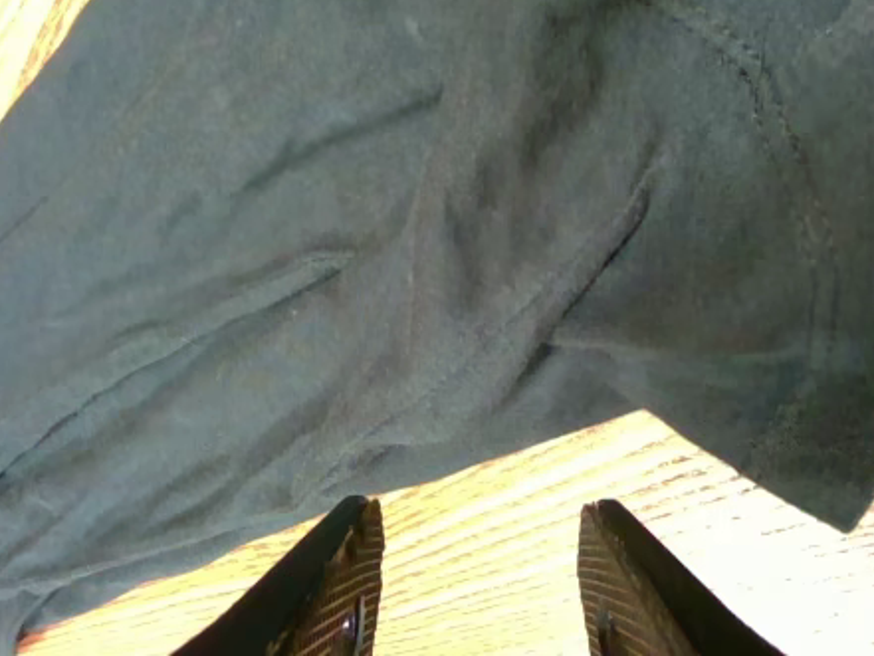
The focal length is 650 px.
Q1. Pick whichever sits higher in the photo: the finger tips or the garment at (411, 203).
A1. the garment at (411, 203)

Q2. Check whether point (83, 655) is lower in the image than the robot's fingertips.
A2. yes

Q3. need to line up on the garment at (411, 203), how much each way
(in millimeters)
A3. left 17 / up 25

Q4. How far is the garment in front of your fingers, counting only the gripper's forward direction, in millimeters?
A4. 87

